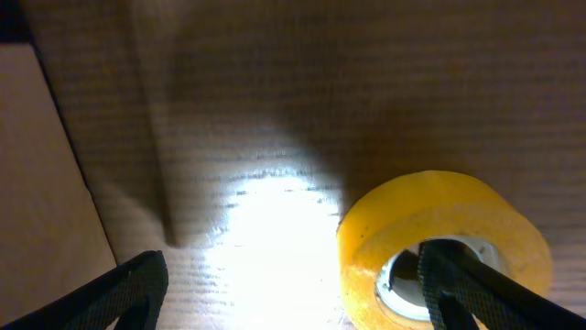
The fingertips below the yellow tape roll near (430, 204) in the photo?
Yes.
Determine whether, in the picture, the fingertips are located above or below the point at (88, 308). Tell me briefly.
In the picture, the fingertips are above the point at (88, 308).
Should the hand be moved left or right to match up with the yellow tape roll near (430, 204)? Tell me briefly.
I'm going with right.
